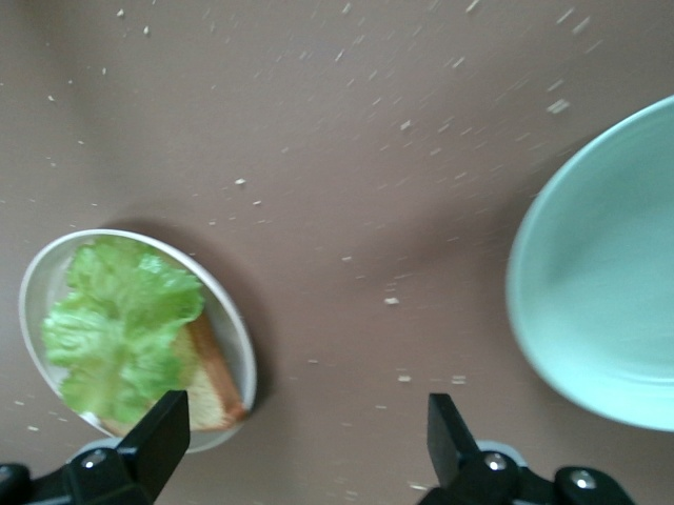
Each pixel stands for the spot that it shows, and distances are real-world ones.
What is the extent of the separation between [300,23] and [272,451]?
33.5 cm

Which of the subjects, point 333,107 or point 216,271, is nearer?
point 333,107

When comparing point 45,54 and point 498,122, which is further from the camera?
point 45,54

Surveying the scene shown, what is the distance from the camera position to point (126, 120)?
0.914 ft

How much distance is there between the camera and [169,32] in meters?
0.252

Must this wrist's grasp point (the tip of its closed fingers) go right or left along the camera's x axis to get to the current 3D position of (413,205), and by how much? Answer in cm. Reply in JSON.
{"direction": "right", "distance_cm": 5.7}

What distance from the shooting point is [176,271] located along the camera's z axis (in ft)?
0.933

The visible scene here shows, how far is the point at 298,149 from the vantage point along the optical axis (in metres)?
0.261

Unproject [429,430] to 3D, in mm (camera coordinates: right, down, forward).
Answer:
(32, 64, 146)

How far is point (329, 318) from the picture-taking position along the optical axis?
29.9 centimetres

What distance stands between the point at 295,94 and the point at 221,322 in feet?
0.563

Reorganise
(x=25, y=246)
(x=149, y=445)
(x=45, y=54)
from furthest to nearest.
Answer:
(x=25, y=246) > (x=45, y=54) > (x=149, y=445)

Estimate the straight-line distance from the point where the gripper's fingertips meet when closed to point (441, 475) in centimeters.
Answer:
5.7

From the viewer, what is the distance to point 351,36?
232 millimetres

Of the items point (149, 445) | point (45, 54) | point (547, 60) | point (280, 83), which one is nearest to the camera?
point (149, 445)

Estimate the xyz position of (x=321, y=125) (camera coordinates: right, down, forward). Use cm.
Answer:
(-1.1, -8.0, 25.2)

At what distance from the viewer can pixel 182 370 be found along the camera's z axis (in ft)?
0.978

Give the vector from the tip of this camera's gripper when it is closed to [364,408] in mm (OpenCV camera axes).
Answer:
(31, 62, 157)

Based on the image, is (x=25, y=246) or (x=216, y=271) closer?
(x=216, y=271)

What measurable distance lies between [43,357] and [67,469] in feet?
1.001

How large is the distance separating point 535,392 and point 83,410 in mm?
343

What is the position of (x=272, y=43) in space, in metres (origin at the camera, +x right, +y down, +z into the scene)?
(-0.040, -0.126, 0.242)

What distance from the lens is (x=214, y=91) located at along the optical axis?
0.849 feet

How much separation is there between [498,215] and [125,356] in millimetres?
274

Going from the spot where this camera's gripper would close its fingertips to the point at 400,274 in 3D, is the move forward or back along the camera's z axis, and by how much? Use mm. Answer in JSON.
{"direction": "forward", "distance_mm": 111}

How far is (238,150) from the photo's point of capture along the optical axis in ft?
0.884

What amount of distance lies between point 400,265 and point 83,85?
249 millimetres
